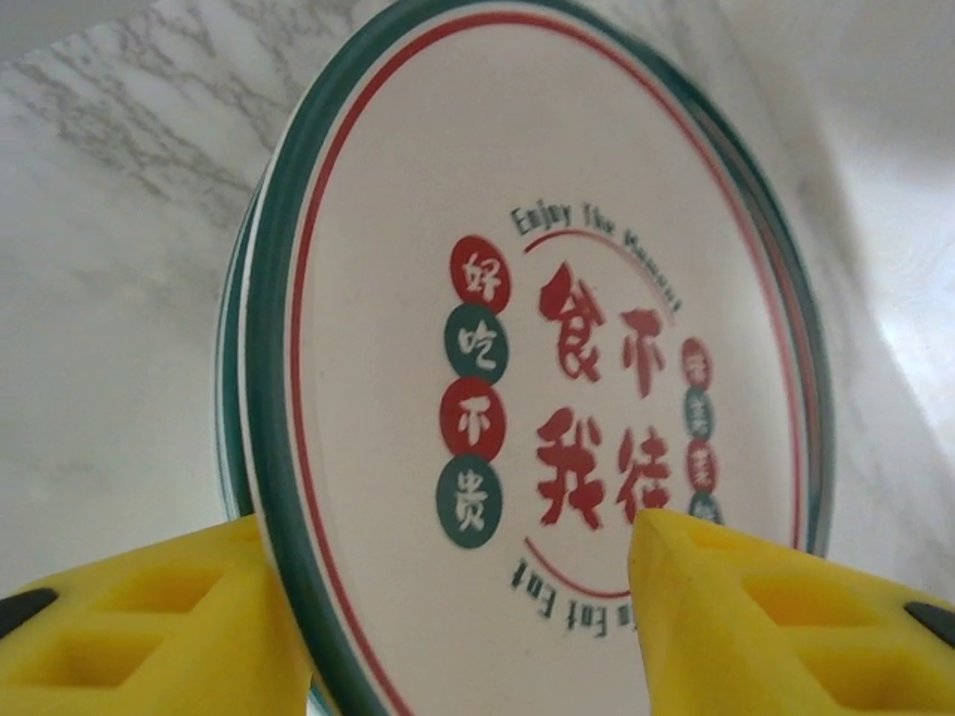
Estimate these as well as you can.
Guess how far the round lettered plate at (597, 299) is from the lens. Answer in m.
approximately 0.151 m
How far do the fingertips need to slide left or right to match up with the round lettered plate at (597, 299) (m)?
0.029 m right
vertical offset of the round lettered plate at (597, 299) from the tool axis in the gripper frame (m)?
0.011 m up
